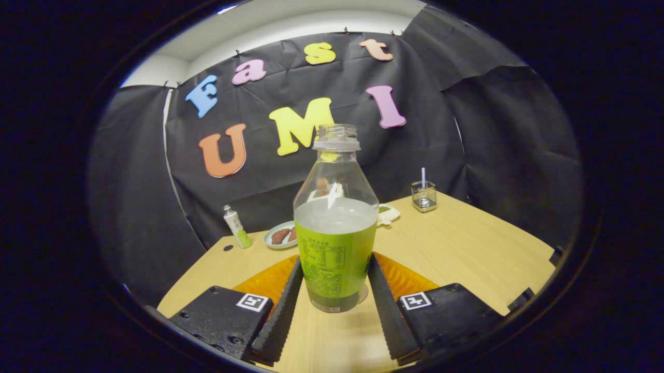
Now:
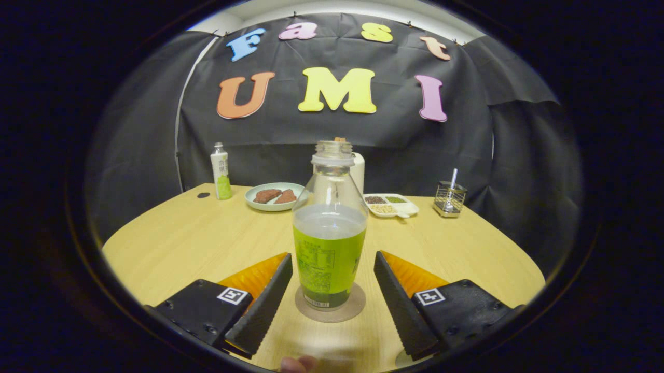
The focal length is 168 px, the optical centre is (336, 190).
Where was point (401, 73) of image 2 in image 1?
[354, 91]
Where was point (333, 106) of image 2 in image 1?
[306, 144]
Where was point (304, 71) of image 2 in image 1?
[270, 116]
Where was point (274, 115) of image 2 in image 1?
[259, 164]
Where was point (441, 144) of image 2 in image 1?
[408, 144]
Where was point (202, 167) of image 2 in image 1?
[215, 225]
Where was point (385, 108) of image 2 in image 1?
hidden
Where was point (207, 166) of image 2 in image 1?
[220, 224]
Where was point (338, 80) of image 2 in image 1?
[302, 116]
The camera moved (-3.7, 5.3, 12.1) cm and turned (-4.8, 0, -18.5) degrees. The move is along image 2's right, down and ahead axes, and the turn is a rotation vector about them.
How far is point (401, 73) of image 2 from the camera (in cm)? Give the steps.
In image 1: (354, 91)
Lens distortion: too large to triangulate
Depth: about 55.6 cm
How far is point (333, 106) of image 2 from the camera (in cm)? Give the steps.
In image 1: (306, 144)
Lens distortion: too large to triangulate
Depth: about 62.9 cm
